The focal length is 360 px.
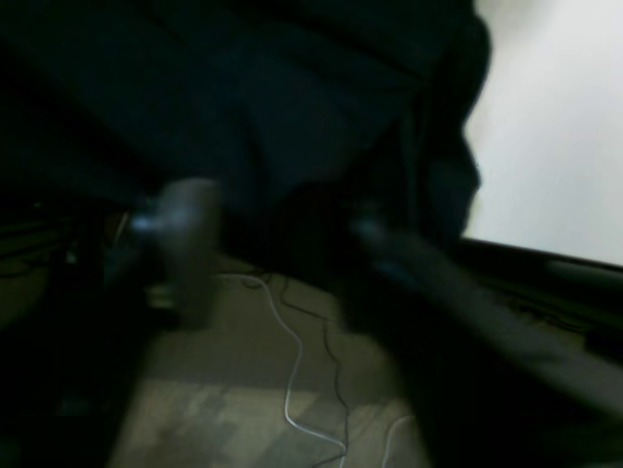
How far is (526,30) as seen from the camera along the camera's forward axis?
183 millimetres

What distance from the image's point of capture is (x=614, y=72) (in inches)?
7.93

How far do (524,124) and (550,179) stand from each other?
33 mm

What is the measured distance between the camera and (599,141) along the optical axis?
8.04 inches

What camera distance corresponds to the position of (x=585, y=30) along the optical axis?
19.3 centimetres

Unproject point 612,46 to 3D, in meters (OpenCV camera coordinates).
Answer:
(0.153, -0.096, 0.199)

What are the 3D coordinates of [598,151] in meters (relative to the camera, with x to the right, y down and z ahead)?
(0.150, -0.044, 0.205)

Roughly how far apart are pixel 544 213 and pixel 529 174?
0.023 metres

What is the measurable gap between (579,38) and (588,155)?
59 millimetres

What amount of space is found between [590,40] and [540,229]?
3.84 inches

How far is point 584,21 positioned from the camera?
0.630 ft

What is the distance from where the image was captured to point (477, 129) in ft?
0.598

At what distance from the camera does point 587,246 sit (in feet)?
0.692

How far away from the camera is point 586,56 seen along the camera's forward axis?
0.195 meters
